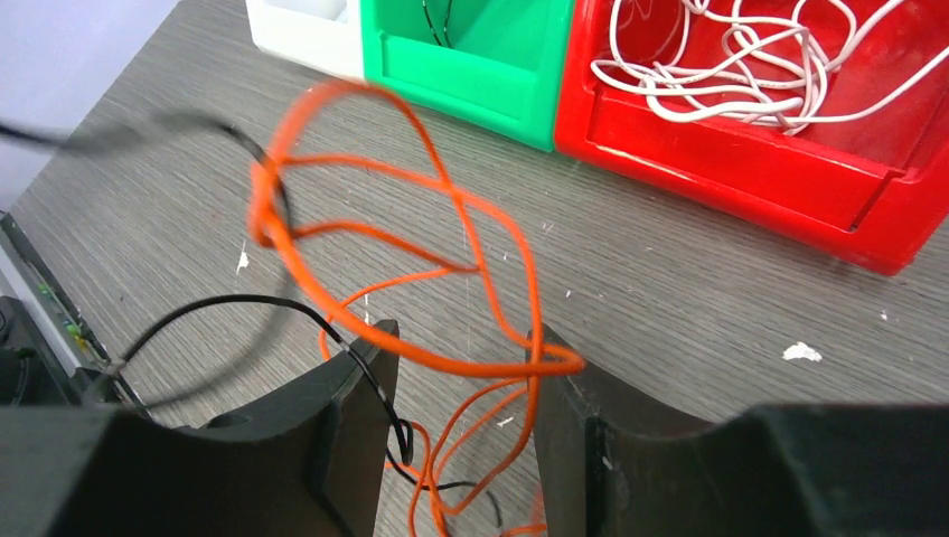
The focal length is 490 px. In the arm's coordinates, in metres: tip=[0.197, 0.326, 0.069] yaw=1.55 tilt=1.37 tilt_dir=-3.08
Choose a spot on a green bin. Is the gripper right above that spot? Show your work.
Green bin: at (486, 78)
Going straight down, the gripper lands at: (514, 377)
Offset right in the picture ≈ 0.009 m (measured in the arm's xy plane; from this camera angle, the point appears left of the landing spot)
Offset up in the picture ≈ 0.118 m
Picture right, in the arm's axes = (cos(yaw), sin(yaw)) = (cos(1.55), sin(1.55)) = (0.021, 1.000)
Picture up, in the arm's axes = (-sin(yaw), cos(yaw)) = (-1.000, 0.021)
Move = offset right · picture right + offset up · picture up = 0.009 · (0.021, 1.000) + 0.118 · (-1.000, 0.021) = (-0.118, 0.011) m
Target = tip + move = (0.197, 0.326) + (-0.118, 0.011) = (0.079, 0.337) m
Length of the move = √((-0.118)² + 0.011²) = 0.119 m
Lined up (within 0.02 m)? 0.119 ≥ 0.02, so no
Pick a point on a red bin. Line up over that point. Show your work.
Red bin: at (842, 185)
Going straight down, the gripper lands at: (514, 377)
Offset right in the picture ≈ 0.113 m
Offset up in the picture ≈ 0.032 m
Picture right, in the arm's axes = (cos(yaw), sin(yaw)) = (cos(1.55), sin(1.55)) = (0.021, 1.000)
Picture up, in the arm's axes = (-sin(yaw), cos(yaw)) = (-1.000, 0.021)
Move = offset right · picture right + offset up · picture up = 0.113 · (0.021, 1.000) + 0.032 · (-1.000, 0.021) = (-0.030, 0.114) m
Target = tip + move = (0.197, 0.326) + (-0.030, 0.114) = (0.167, 0.440) m
Length of the move = √((-0.030)² + 0.114²) = 0.118 m
Lined up to begin with (within 0.02 m)? 0.118 ≥ 0.02, so no
